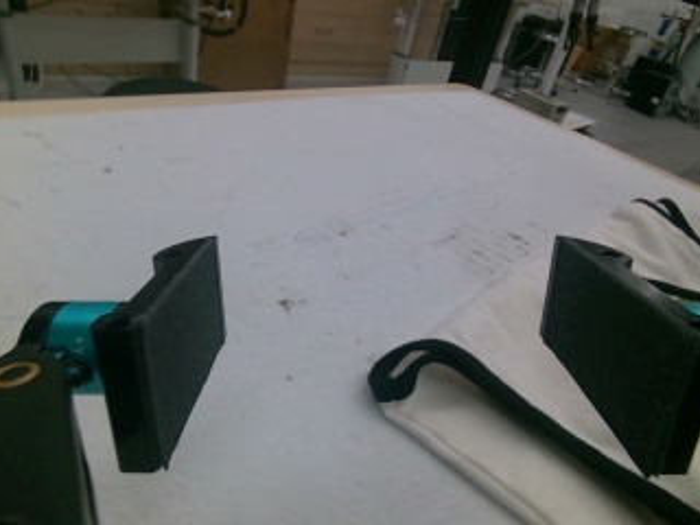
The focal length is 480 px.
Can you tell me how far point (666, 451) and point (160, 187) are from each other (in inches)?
11.01

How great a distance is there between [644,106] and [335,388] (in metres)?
4.464

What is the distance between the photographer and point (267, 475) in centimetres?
15.5

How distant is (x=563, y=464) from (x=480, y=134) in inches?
15.58

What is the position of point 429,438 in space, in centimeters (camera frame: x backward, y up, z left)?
(-18.0, -6.7, -3.0)

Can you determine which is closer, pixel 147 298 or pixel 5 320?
pixel 147 298

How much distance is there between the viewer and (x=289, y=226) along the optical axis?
11.05 inches

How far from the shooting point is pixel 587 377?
3.63 inches

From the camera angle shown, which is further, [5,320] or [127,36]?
[127,36]

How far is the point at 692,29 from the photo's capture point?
11.970 feet

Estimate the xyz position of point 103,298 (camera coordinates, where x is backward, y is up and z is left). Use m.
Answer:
(-0.203, -0.016, 0.107)

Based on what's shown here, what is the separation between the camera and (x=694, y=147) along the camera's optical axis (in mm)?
3223

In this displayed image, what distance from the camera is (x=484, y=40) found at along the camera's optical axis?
1.379m

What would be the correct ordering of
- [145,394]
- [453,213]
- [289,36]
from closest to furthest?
[145,394]
[453,213]
[289,36]

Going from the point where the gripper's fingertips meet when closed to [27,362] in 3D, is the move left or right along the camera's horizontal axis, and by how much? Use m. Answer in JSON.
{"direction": "left", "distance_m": 0.053}

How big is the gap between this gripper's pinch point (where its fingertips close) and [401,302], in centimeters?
13.2

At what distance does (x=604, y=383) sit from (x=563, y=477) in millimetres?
113

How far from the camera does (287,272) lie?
9.65 inches

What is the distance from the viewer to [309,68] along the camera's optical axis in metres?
2.466

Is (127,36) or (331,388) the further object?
(127,36)

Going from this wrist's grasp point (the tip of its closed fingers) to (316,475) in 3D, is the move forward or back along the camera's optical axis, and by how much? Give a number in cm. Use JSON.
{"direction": "forward", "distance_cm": 4.5}

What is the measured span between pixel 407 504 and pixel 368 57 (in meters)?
2.724

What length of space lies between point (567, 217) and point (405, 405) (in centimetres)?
25.8

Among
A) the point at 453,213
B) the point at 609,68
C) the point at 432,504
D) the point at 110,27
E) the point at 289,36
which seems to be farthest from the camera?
the point at 609,68

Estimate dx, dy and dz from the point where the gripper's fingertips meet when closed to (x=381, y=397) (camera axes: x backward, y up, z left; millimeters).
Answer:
(-75, -46, -5)

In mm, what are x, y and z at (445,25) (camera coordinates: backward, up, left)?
(-2451, 1226, -490)

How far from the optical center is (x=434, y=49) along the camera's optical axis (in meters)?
2.483
